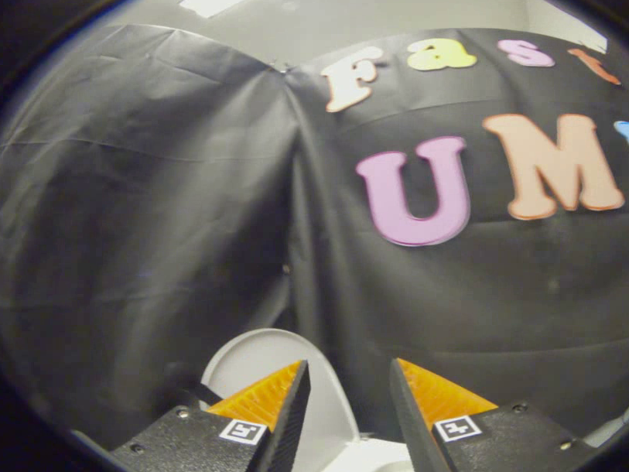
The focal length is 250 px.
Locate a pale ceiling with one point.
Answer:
(334, 4)

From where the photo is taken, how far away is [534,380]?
0.326 meters

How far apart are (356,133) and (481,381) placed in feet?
3.110

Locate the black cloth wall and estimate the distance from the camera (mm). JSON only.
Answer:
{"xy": [148, 213], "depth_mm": 495}

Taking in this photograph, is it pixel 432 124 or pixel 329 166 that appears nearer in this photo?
pixel 432 124

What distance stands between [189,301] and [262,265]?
248 mm

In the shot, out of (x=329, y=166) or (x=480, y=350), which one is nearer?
(x=480, y=350)

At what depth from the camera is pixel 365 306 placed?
0.676 metres

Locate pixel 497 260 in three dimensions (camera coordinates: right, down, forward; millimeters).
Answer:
(427, 62, 471)

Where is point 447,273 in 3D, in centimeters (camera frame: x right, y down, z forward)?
(32.7, 10.5, 54.9)

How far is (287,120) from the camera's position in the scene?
900 mm

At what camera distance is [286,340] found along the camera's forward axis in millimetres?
469

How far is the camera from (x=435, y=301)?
55.6 centimetres

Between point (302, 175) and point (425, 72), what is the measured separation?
610 millimetres

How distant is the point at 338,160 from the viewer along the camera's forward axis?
0.803 meters

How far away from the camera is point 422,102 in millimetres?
611

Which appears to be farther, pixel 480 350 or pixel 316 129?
pixel 316 129

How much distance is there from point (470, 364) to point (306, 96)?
1272 mm

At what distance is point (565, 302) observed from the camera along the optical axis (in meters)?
0.333

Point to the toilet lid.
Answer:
(273, 357)
